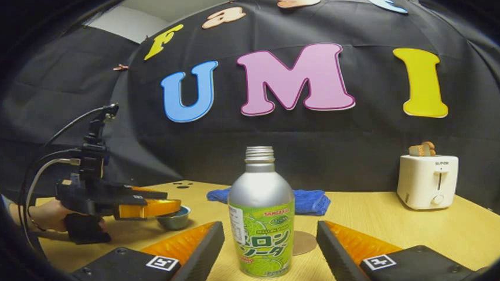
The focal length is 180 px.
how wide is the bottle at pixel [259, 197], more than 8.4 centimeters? Nope.
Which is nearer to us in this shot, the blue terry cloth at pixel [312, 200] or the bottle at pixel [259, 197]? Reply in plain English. Looking at the blue terry cloth at pixel [312, 200] and the bottle at pixel [259, 197], the camera sits closer to the bottle.
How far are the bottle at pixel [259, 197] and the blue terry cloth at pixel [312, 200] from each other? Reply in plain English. The bottle at pixel [259, 197] and the blue terry cloth at pixel [312, 200] are 31.1 centimeters apart.
